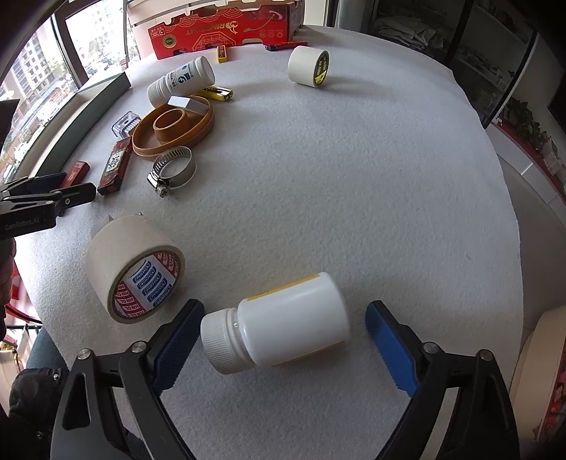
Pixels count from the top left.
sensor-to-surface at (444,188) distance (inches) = 6.0
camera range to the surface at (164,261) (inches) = 4.5
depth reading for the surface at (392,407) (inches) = 3.6
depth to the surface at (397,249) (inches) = 5.1
